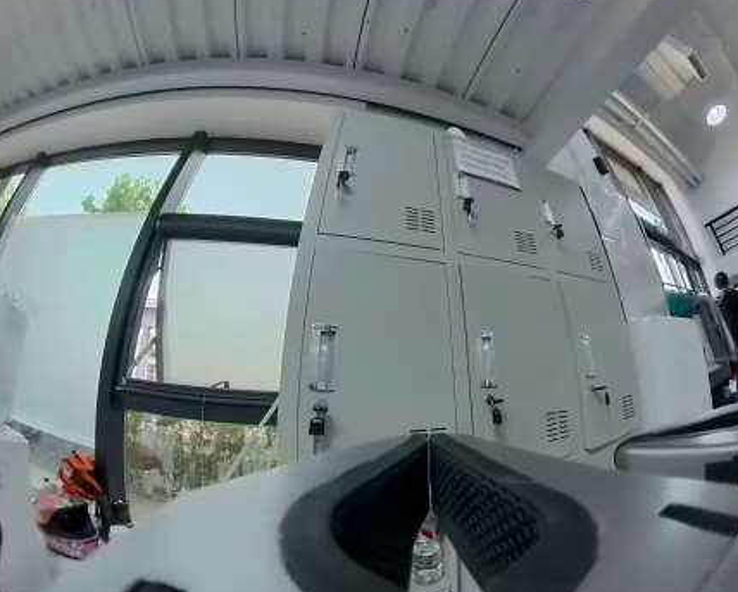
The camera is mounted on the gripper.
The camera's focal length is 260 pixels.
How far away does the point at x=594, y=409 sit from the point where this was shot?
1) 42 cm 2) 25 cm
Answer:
1)
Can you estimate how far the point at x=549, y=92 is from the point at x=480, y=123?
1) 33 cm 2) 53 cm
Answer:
2)
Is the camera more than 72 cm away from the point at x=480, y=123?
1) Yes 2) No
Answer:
1)
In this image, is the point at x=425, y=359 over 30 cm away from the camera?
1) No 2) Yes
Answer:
2)
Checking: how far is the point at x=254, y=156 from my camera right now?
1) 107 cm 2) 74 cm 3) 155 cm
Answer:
3)
